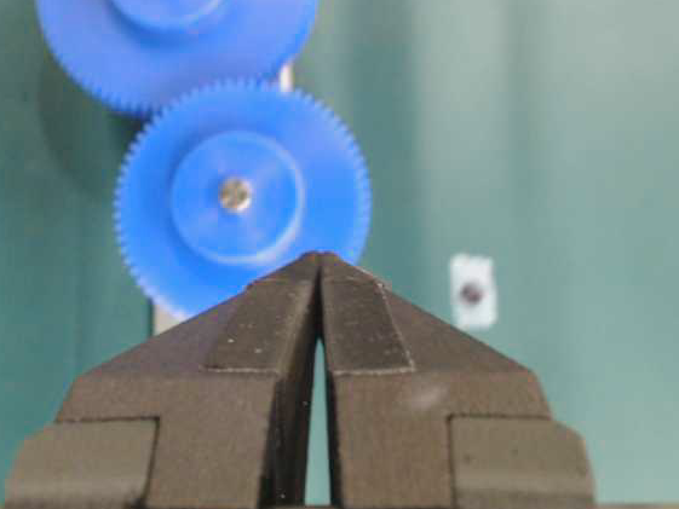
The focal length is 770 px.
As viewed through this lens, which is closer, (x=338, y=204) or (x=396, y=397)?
(x=396, y=397)

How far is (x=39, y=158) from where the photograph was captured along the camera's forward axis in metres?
0.381

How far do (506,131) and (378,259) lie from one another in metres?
0.091

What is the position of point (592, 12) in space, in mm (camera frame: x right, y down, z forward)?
(128, -123, 387)

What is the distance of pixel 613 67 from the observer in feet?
1.250

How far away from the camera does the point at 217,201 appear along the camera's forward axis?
28.3cm

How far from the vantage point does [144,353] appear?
0.106 meters

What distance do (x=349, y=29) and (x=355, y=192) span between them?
0.434 feet

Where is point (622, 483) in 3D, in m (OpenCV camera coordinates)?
(0.120, 0.097, 0.326)

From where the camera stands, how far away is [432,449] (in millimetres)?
84

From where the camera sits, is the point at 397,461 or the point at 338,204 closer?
the point at 397,461

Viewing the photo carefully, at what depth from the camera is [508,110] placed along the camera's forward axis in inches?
14.92

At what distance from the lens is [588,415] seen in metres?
0.335

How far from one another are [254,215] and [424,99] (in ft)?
0.458

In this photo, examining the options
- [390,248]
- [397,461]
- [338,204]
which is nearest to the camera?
[397,461]

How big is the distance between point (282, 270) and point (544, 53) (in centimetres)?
28.2

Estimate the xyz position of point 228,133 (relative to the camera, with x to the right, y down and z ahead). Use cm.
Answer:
(-4.2, -4.5, 28.9)

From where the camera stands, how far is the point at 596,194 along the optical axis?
1.198 feet

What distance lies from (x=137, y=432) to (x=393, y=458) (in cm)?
2.8

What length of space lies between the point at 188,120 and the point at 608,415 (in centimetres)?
21.6

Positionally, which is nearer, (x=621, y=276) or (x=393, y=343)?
(x=393, y=343)

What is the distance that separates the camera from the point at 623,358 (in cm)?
34.1

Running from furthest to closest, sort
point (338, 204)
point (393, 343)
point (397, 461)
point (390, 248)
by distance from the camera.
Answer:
point (390, 248)
point (338, 204)
point (393, 343)
point (397, 461)
